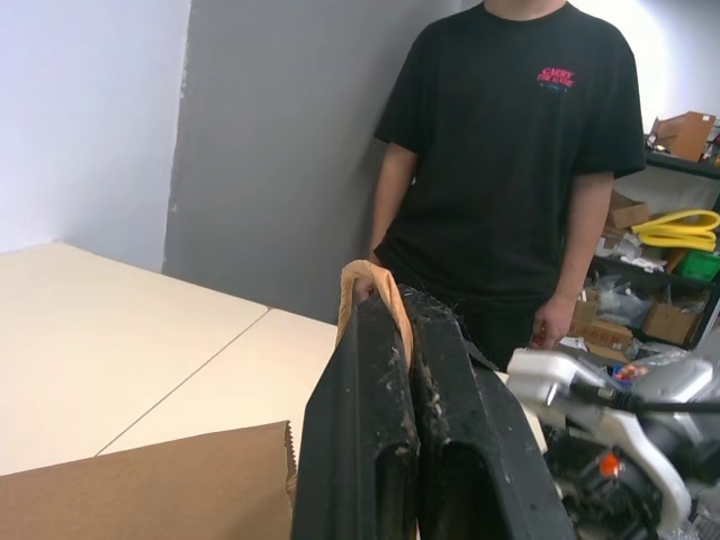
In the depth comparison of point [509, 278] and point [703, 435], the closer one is point [703, 435].
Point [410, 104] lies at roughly 87.5 cm from the camera.
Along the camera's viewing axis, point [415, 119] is 88.3 cm out.
